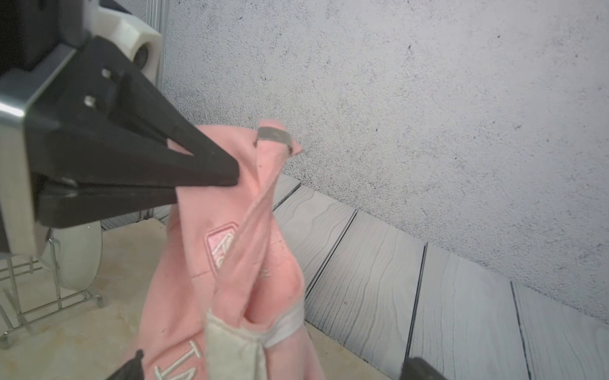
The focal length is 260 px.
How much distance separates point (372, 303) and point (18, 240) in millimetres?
501

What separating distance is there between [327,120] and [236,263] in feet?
1.34

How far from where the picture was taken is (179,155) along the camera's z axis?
0.10 m

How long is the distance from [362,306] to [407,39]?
0.42 metres

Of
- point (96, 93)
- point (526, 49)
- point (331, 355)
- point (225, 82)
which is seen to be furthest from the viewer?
point (225, 82)

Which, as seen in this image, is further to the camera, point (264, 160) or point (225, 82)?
point (225, 82)

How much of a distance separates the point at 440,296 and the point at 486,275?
0.07 metres

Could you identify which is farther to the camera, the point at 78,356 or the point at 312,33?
the point at 312,33

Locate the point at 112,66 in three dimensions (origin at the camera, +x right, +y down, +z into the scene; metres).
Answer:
(-0.074, -0.044, 0.097)

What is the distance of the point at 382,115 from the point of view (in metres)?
0.45

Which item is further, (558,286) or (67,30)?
(558,286)

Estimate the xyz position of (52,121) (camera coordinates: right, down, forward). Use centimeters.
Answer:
(-7.1, -1.8, 6.8)

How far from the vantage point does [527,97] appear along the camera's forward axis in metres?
0.38

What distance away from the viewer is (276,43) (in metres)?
0.49

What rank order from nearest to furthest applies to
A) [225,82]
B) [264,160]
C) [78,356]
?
1. [264,160]
2. [78,356]
3. [225,82]

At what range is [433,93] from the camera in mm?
422

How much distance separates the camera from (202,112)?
576 mm

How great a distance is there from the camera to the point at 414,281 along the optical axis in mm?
459

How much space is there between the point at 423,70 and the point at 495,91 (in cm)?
9.5

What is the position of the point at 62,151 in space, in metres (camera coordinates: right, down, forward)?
(-0.072, -0.011, 0.071)

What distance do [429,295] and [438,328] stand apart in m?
0.05

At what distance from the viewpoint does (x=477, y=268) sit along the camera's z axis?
420mm

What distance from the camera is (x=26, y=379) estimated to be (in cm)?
27.1
